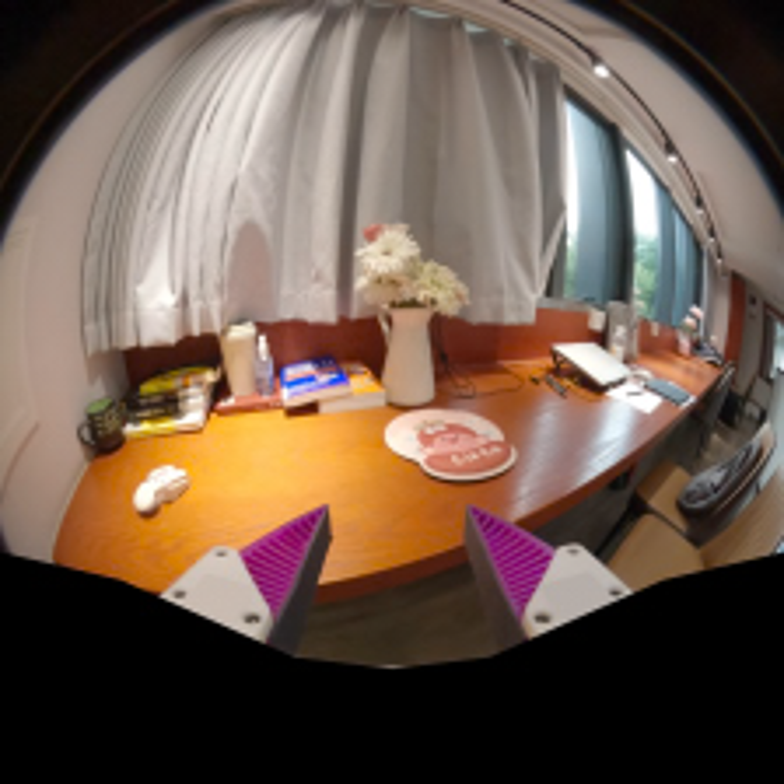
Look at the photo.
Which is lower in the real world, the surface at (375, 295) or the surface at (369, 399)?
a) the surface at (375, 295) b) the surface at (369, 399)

b

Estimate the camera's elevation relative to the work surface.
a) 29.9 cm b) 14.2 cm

a

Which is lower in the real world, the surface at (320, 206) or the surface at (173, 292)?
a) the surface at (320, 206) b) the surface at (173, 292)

b

